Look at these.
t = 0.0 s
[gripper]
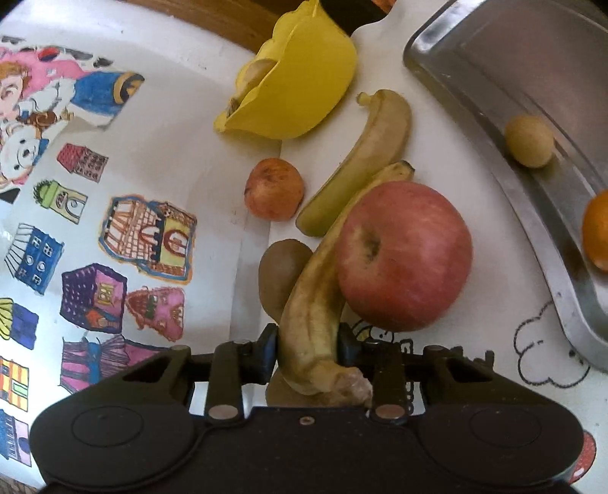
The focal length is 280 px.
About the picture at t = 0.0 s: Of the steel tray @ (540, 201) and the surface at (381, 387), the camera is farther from the steel tray @ (540, 201).
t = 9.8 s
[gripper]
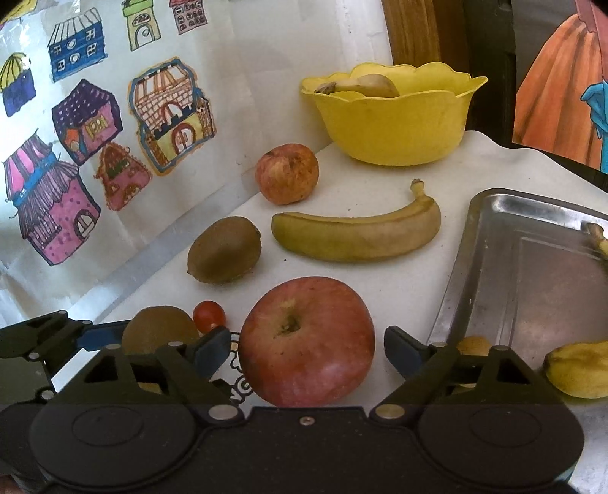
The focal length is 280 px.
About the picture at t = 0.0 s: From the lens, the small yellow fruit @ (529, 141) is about 3.7 inches away.
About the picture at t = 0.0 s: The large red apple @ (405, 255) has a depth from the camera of 4.1 inches.
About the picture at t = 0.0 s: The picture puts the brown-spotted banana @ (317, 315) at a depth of 4.9 inches.
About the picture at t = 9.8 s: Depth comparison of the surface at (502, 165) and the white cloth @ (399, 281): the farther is the surface at (502, 165).
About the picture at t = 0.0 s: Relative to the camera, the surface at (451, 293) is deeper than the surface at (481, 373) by 1.4 inches.
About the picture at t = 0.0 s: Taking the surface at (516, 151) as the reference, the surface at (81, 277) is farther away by 3.4 inches.
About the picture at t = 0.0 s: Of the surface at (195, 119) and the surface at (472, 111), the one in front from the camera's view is the surface at (472, 111).
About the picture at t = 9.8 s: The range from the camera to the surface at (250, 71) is 10.1 inches.
